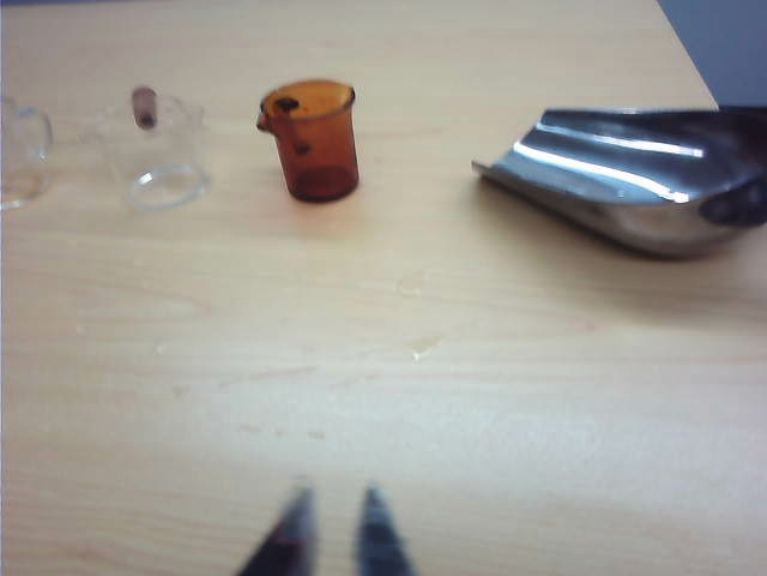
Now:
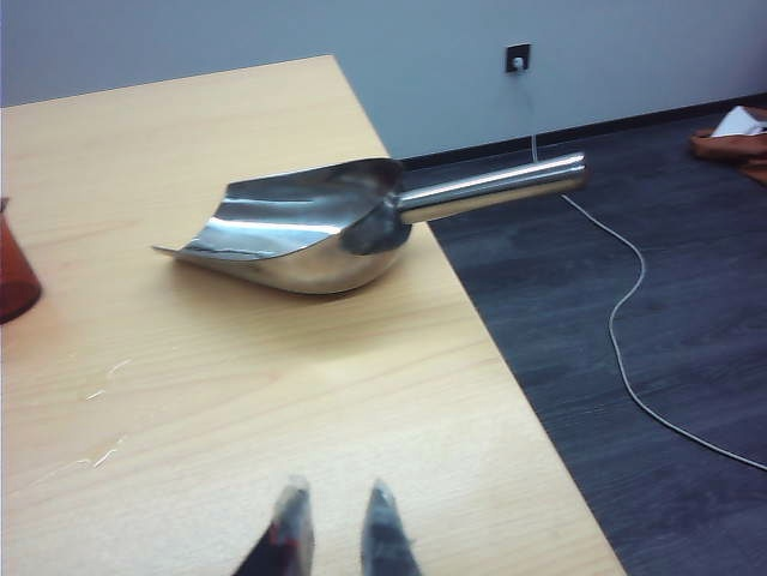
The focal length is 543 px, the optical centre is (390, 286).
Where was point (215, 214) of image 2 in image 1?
[523, 138]
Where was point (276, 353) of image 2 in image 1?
[592, 302]
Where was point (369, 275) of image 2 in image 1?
[714, 246]
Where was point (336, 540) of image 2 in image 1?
[668, 519]
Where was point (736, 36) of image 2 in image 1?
out of view
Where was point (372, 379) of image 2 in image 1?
[706, 362]
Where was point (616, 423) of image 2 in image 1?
out of view
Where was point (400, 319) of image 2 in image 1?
[741, 304]
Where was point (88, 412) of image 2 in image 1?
[408, 306]
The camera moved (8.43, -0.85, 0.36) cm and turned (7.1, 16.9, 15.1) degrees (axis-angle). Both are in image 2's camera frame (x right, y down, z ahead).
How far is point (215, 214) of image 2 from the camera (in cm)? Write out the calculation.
Match in image 1: (523, 138)
Lens distortion: small
Without the rotation = (523, 138) rotated by (-7.1, -16.9, -15.1) degrees = (328, 203)
Disparity in x = 328 − 215 = 113 px
Pixels from centre = 328 − 390 = -62 px
Depth = (focal length × move right − pixels from centre × move ahead) ÷ disparity = (543 × 8.43 − (-62) × 0.36) ÷ 113 = (4577.49 − (-22.32)) ÷ 113 = 4599.81 ÷ 113 = 40.7 cm
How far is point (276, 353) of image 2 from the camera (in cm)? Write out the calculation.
Match in image 1: (592, 302)
Lens distortion: small
Without the rotation = (592, 302) rotated by (-7.1, -16.9, -15.1) degrees = (431, 336)
Disparity in x = 431 − 276 = 155 px
Pixels from centre = 431 − 390 = 41 px
Depth = (focal length × move right − pixels from centre × move ahead) ÷ disparity = (543 × 8.43 − 41 × 0.36) ÷ 155 = (4577.49 − 14.76) ÷ 155 = 4562.73 ÷ 155 = 29.4 cm
